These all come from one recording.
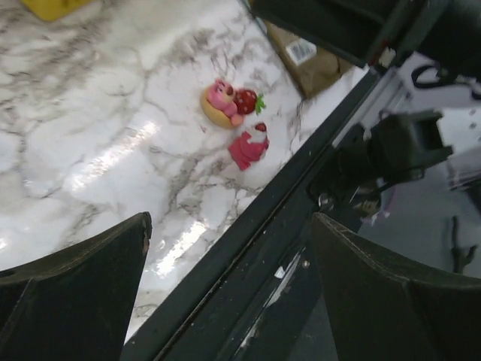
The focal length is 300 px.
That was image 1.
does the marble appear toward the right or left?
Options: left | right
left
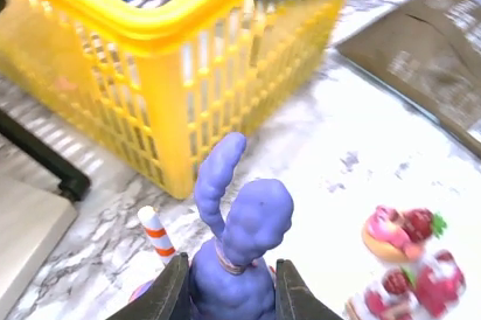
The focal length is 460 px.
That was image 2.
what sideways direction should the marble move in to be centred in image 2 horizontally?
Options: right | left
left
